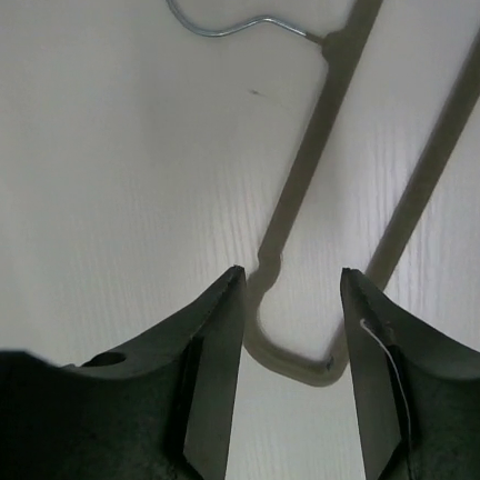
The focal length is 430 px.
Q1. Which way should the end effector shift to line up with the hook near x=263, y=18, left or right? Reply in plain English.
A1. To center on the hook near x=263, y=18, the arm must translate left.

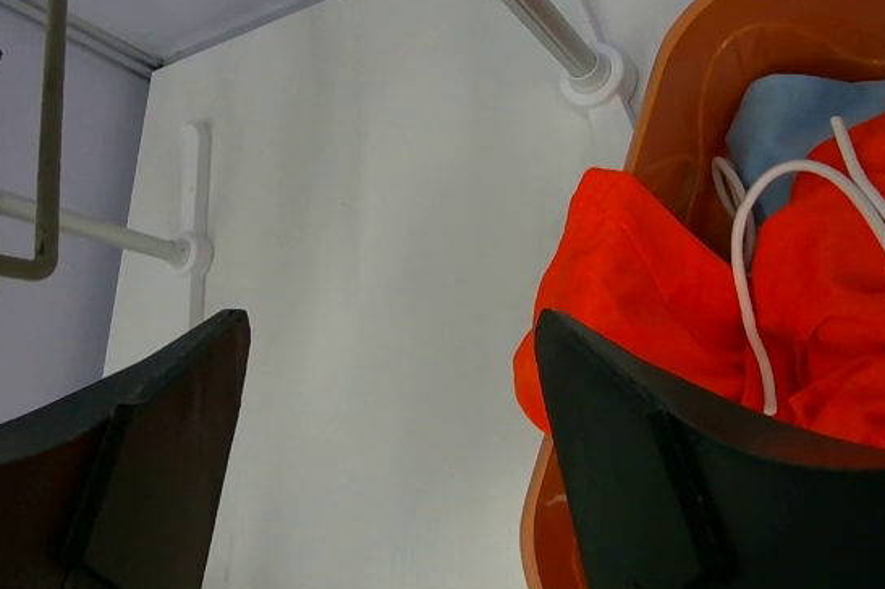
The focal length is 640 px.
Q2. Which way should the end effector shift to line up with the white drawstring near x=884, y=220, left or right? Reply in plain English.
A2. To center on the white drawstring near x=884, y=220, the arm must translate right.

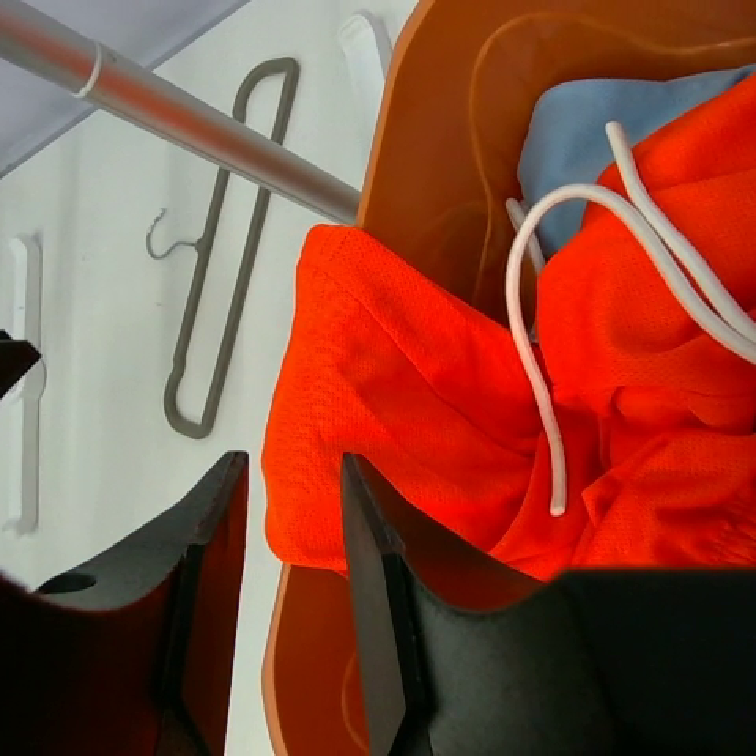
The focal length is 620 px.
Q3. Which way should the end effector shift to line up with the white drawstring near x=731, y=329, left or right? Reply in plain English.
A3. To center on the white drawstring near x=731, y=329, the arm must translate right.

